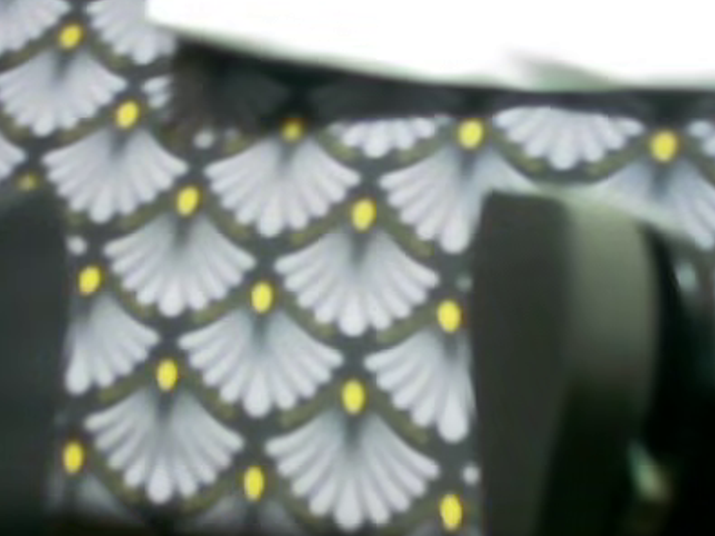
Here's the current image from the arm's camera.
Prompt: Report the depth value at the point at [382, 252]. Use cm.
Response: About 20.4 centimeters.

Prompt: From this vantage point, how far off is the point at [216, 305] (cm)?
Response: 20.5 centimeters, roughly.

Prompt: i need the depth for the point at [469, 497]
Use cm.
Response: Its depth is about 18.7 centimeters.

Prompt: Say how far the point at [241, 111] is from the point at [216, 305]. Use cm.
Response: About 4.4 centimeters.

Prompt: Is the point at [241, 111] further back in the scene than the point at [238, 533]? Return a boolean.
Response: True

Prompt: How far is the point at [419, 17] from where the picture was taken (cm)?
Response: 21.5 centimeters from the camera.

